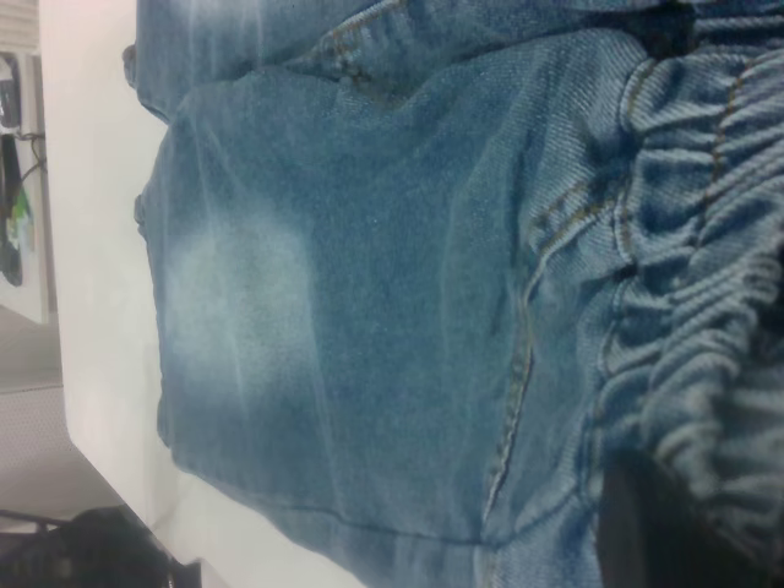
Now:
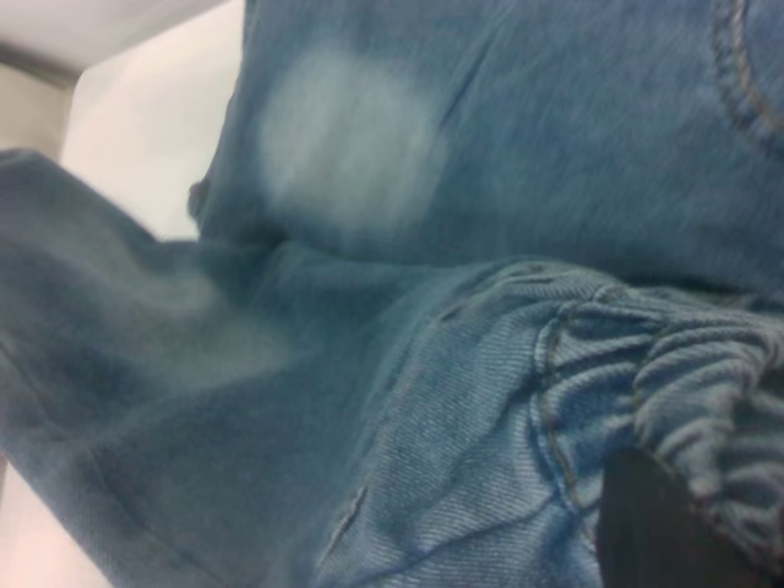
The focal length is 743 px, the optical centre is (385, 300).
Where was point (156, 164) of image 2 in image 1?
out of view
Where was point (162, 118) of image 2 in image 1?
out of view
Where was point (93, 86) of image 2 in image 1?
out of view
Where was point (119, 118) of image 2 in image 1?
out of view
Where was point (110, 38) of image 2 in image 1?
out of view
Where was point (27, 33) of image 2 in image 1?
out of view
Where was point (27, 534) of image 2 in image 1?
[85, 371]
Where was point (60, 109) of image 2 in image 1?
out of view
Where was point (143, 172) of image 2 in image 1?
out of view
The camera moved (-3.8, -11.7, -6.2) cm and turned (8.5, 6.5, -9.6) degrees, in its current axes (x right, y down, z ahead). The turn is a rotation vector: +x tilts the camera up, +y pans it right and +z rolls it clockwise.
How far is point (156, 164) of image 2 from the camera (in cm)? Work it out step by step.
Match in image 1: out of view, so can't triangulate
Depth ≈ 67.8 cm
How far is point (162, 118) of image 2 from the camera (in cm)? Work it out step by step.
Match in image 1: out of view, so can't triangulate
Depth ≈ 68.5 cm
